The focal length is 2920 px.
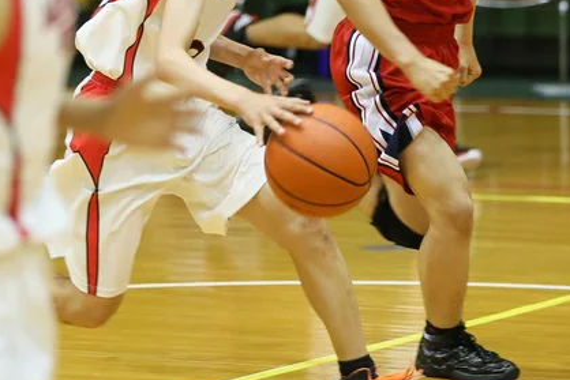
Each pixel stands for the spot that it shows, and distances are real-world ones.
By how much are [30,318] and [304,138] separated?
2.84m

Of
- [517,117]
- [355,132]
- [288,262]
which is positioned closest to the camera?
[355,132]

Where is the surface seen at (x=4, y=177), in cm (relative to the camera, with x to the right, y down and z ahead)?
(-40, -2, 416)

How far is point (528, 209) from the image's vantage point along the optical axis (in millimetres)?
14584

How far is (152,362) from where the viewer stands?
9149 millimetres

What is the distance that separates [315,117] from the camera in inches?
277

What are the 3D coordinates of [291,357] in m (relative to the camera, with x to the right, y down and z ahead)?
(0.02, 0.54, 9.33)

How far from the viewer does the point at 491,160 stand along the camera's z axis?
1755cm

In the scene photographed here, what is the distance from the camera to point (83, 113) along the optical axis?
4586 mm

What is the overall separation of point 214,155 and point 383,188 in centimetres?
210

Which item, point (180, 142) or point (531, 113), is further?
point (531, 113)

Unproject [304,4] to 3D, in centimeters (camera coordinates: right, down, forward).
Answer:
(16, -154, 2419)

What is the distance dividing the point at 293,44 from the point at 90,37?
9465 millimetres

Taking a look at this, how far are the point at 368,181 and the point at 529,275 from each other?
4.51m

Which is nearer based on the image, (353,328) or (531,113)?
(353,328)

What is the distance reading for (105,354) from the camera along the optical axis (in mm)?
9352

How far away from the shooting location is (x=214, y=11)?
7820 millimetres

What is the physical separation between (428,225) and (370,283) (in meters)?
2.33

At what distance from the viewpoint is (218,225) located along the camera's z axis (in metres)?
7.99

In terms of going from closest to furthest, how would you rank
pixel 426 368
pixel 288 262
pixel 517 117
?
pixel 426 368, pixel 288 262, pixel 517 117

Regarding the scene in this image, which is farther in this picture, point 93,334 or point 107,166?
point 93,334

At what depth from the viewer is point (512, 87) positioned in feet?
77.8

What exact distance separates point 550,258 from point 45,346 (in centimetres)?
818
